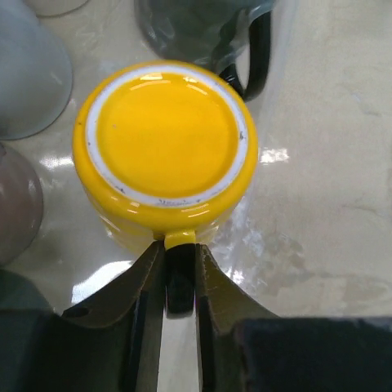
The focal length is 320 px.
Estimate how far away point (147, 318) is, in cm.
8.3
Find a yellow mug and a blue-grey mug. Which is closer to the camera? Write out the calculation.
Yellow mug: at (164, 139), depth ≈ 13.5 cm
Blue-grey mug: at (5, 73), depth ≈ 15.5 cm
Compare the depths: 13.5 < 15.5
Closer: yellow mug
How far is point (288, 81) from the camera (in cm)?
24.9
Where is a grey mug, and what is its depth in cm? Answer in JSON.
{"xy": [201, 28], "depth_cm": 17.9}
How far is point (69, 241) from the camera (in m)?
0.222
